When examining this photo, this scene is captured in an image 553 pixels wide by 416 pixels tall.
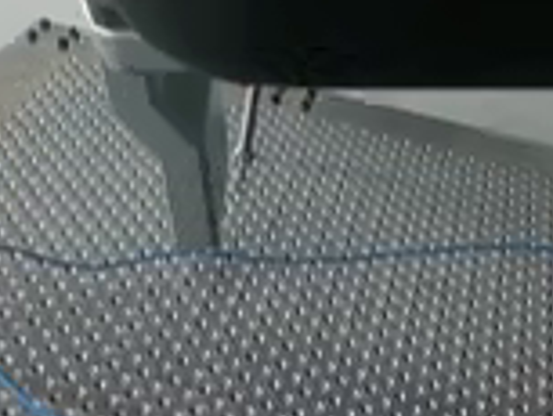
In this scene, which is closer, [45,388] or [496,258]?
[45,388]

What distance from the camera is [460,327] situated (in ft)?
2.553

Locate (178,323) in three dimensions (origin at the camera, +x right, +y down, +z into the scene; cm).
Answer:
(-6.4, 7.7, 73.5)

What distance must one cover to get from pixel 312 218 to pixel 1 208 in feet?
0.769

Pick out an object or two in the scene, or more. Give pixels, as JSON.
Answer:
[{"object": "blue cable", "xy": [424, 255]}]

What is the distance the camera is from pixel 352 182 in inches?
36.26

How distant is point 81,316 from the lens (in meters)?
0.728

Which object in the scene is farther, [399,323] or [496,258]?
[496,258]

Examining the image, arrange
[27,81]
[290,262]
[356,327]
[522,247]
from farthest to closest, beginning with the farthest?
[27,81]
[522,247]
[290,262]
[356,327]

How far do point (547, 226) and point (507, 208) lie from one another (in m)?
0.037

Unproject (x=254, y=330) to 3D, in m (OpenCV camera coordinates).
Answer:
(-0.014, 0.082, 0.742)

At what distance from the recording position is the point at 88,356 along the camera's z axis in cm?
69.8

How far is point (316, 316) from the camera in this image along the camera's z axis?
0.764 m

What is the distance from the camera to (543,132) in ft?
4.867

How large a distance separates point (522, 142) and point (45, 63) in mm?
451

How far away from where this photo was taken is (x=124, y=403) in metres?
0.668

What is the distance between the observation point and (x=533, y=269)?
854 mm

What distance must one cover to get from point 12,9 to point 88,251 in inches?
35.97
